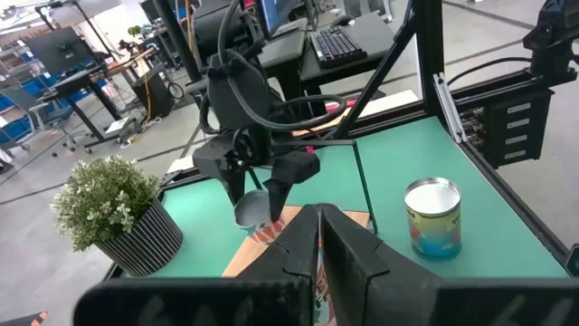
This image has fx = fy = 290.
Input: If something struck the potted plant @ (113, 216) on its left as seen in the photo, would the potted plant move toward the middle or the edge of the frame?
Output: the middle
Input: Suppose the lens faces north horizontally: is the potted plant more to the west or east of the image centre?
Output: west
